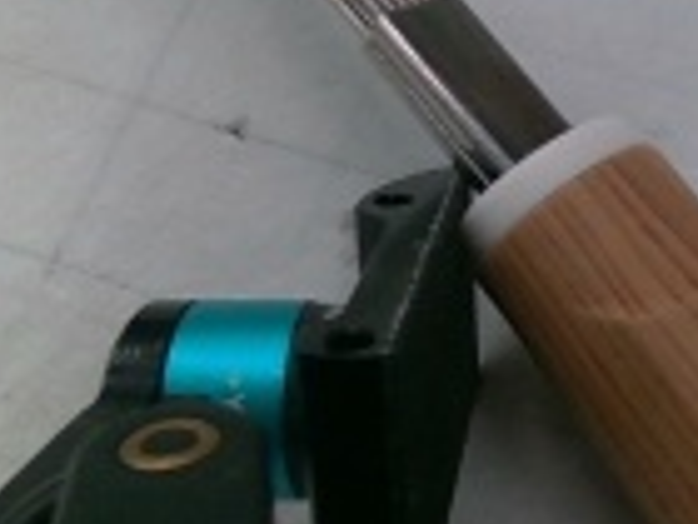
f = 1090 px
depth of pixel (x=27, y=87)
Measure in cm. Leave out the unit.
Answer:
13
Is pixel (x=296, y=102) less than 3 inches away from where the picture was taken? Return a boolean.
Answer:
false
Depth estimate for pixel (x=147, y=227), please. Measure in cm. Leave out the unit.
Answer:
12
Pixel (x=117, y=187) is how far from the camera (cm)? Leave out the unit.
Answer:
12
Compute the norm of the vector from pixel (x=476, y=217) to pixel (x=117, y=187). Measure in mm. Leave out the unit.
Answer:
51
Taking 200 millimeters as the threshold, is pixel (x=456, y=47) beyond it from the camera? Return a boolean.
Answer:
false
